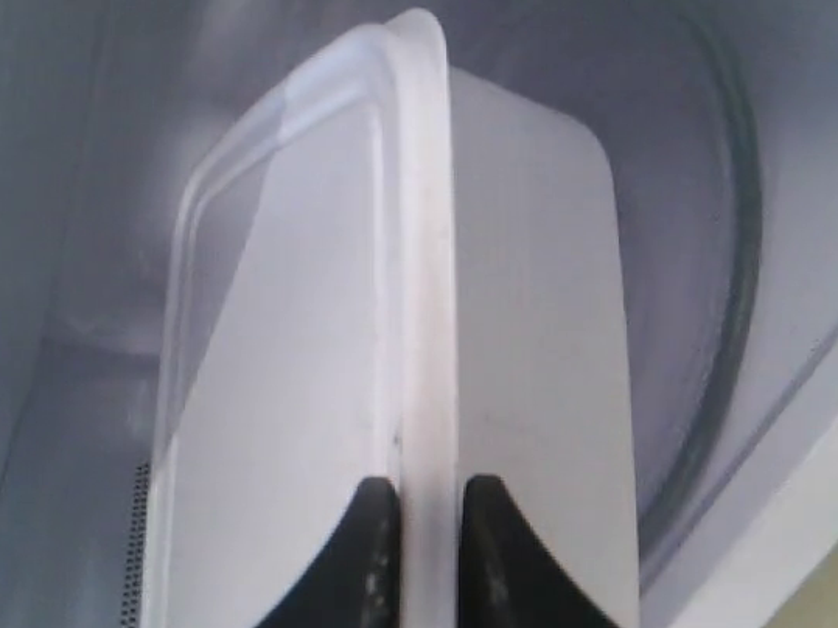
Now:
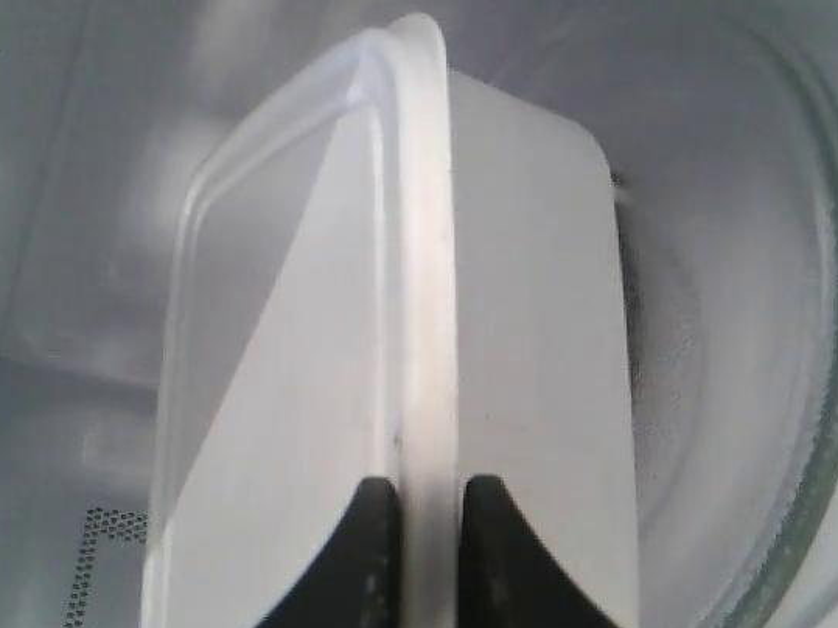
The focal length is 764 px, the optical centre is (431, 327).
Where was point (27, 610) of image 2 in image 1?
[90, 556]
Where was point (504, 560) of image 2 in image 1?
on the gripper
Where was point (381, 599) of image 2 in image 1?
on the gripper
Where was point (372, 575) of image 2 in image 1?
on the gripper
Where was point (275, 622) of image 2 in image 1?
on the gripper
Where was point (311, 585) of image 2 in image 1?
on the gripper
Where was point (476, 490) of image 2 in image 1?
on the gripper
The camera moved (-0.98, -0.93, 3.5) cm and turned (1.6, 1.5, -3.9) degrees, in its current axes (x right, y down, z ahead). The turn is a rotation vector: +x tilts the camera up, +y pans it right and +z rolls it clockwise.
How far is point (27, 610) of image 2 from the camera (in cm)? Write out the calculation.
Same point in image 1: (90, 556)
Lens distortion: small
Corrected for the turn = (90, 556) rotated by (-1.6, -1.5, 3.9) degrees = (47, 557)
Disparity in y = 557 - 610 = -53 px
Pixels from centre = 557 - 327 = 230 px
Depth = (focal length × move down - pixels from centre × move ahead) / disparity = (764 × (-0.93) - 230 × 3.5) / (-53) = (-710.52 - 805) / (-53) = -1515.52 / (-53) = 28.6 cm
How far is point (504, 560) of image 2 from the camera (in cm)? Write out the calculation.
Same point in image 1: it moves with the camera, so can't triangulate
Depth by eye ≈ 9.0 cm
